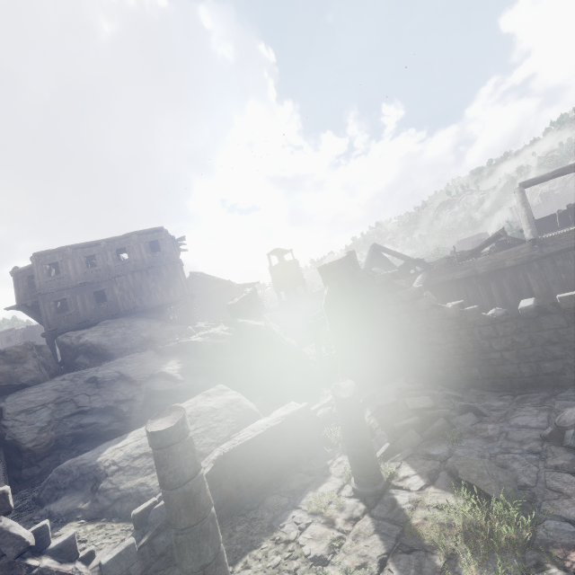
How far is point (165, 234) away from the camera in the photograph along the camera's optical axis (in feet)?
74.4

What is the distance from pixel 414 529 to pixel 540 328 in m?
6.39

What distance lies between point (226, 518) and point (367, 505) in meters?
3.16

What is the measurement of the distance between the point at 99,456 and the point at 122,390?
4.35 meters

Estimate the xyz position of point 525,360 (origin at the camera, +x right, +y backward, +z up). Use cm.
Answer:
(678, -820, -209)

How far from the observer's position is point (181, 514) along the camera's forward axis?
11.6 ft

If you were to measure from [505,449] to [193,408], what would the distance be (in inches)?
360

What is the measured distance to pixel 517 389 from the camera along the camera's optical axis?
832cm

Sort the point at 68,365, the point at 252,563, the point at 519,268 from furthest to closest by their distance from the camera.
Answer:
the point at 68,365
the point at 519,268
the point at 252,563

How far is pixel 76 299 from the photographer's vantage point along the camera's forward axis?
2031 cm

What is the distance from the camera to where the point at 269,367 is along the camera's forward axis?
52.2ft

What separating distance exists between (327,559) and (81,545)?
5.45 metres

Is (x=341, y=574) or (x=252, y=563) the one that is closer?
(x=341, y=574)

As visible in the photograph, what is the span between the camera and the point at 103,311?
67.6 ft

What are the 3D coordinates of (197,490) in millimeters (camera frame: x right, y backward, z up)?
(-1150, -3662, -2592)

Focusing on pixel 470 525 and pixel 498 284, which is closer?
pixel 470 525

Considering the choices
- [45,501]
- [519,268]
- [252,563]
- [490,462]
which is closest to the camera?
[252,563]

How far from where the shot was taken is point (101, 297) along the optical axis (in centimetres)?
2462

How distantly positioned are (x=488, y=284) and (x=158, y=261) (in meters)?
21.4

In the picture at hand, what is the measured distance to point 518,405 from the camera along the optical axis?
7.52 meters

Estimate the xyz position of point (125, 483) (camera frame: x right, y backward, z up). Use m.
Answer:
(-4.35, -7.71, -5.26)

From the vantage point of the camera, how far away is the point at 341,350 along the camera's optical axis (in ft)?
35.3
